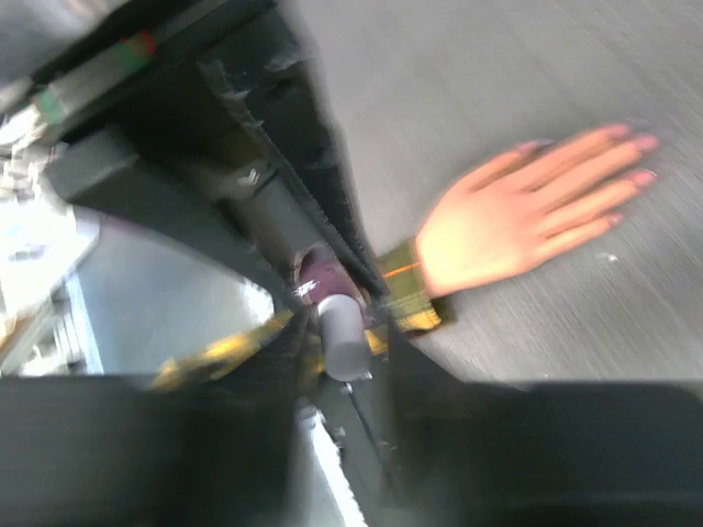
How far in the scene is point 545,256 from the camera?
304mm

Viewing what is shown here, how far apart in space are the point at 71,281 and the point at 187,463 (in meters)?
0.81

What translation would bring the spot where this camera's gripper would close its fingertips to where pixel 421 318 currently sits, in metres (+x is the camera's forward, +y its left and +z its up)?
(0.180, -0.055, -0.025)

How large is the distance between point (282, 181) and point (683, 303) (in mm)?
277

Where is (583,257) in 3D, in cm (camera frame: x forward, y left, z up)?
(30.4, -16.4, 0.4)

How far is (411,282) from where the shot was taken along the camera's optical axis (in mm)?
325

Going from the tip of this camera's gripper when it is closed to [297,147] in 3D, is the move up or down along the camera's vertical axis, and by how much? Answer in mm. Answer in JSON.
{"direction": "up", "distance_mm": 51}

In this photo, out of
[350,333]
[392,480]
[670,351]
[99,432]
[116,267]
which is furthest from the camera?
[116,267]

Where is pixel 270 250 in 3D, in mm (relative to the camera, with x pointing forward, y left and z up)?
(148, 28, 4)

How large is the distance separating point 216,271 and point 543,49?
0.41 m

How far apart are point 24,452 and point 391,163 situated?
380 mm

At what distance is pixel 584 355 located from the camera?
30.2 centimetres

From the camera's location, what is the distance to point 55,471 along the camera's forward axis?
0.03m

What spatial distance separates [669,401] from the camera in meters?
0.03

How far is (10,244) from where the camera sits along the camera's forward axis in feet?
2.35

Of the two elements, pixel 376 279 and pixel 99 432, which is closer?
pixel 99 432

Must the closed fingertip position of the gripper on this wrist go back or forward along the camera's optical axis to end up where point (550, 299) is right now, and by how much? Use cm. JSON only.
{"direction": "forward", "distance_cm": 16.6}

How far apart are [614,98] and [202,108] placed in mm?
301

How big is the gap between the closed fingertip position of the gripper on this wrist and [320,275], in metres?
0.02

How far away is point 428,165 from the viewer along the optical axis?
0.37 meters

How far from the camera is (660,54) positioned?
0.926 feet

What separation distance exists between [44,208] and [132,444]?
836mm

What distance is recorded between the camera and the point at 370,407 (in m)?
0.39

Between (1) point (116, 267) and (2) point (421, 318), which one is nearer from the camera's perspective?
(2) point (421, 318)

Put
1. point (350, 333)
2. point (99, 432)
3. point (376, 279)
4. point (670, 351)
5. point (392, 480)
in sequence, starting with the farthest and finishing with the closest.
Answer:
point (670, 351) → point (376, 279) → point (350, 333) → point (392, 480) → point (99, 432)

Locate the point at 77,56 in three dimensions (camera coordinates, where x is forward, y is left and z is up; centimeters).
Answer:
(9.0, 5.8, 4.4)

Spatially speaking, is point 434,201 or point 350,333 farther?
point 434,201
